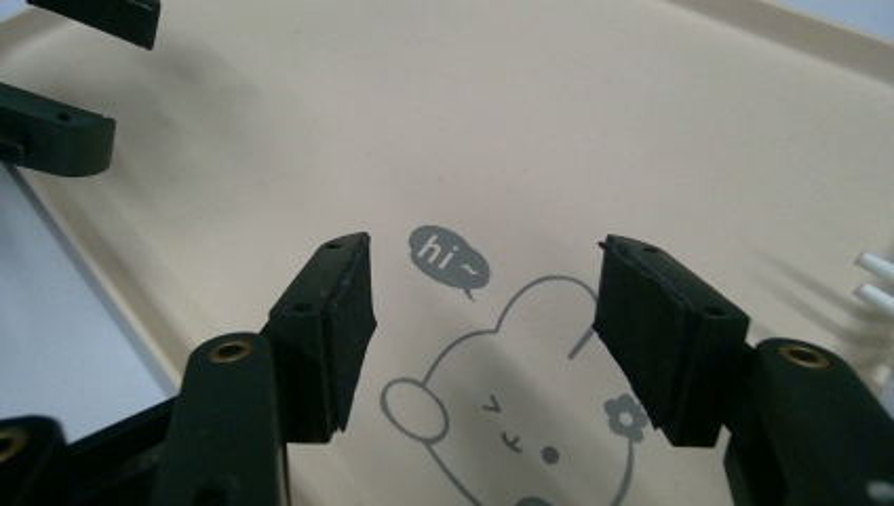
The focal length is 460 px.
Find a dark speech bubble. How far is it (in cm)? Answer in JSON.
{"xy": [445, 258], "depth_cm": 15.6}
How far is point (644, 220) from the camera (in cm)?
15.8
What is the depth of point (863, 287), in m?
0.138
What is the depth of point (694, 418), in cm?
7.5
